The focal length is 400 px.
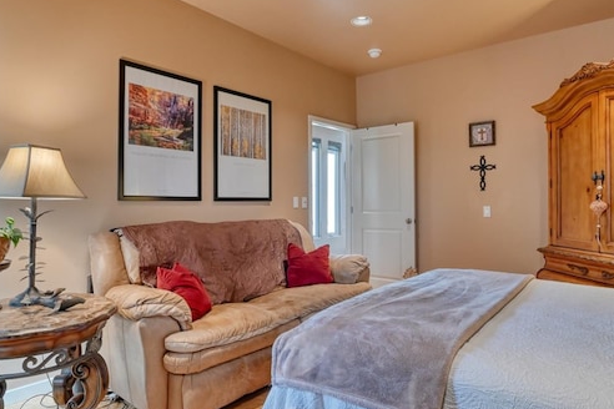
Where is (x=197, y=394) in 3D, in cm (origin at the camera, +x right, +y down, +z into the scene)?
(-55, 96, 202)

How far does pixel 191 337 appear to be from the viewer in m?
2.00

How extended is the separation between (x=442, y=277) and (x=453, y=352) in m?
1.09

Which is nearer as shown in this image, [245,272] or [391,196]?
[245,272]

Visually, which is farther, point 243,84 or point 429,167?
point 429,167

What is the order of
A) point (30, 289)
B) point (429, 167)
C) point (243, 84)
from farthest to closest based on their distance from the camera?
point (429, 167), point (243, 84), point (30, 289)

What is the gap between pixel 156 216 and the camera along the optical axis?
294 cm

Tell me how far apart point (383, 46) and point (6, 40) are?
3.12 m

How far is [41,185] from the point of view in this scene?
1.81 metres

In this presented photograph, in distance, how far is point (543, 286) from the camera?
2.14 meters

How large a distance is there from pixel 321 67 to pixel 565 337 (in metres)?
3.83

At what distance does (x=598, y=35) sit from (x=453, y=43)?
1191 millimetres

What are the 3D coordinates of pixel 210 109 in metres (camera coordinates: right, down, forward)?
(-0.81, -0.80, 3.30)

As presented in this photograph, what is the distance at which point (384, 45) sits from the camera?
3.96 meters

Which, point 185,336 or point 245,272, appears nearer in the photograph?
point 185,336

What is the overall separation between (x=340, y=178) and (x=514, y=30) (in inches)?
94.9

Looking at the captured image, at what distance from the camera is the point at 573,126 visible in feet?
10.0

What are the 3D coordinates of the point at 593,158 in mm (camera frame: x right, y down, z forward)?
(2077, -332, 2900)

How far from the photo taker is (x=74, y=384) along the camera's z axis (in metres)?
1.83

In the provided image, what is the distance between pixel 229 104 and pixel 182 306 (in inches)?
76.9

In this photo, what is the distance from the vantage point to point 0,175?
6.02 ft

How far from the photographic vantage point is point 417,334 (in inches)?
51.7

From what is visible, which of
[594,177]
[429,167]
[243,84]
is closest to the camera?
[594,177]
